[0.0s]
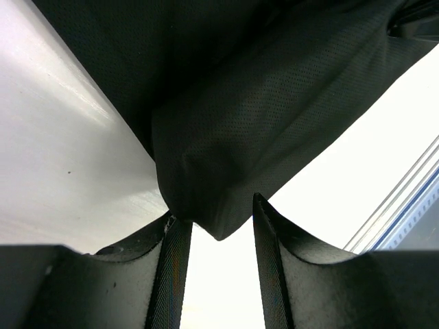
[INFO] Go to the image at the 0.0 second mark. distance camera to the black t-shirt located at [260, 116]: 12.9 centimeters
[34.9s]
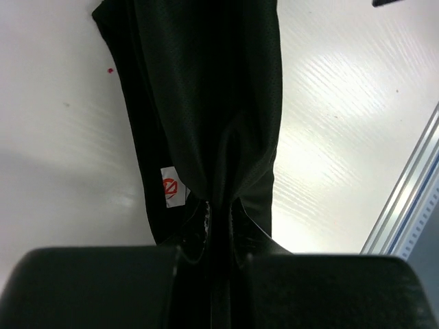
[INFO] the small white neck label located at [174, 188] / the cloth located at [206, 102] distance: 7.1 centimeters
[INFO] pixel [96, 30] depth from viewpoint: 13.9 centimeters
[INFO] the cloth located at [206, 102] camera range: 12.7 centimeters
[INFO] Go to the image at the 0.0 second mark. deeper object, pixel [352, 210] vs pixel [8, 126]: pixel [352, 210]
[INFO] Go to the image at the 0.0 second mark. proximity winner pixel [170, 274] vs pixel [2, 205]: pixel [170, 274]
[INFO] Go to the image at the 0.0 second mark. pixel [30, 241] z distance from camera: 13.1 centimeters
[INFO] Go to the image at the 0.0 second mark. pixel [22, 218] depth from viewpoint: 12.4 centimeters
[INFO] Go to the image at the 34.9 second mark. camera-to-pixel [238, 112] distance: 12.6 centimeters
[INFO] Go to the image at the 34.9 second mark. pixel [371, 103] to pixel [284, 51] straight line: 12.8 centimeters
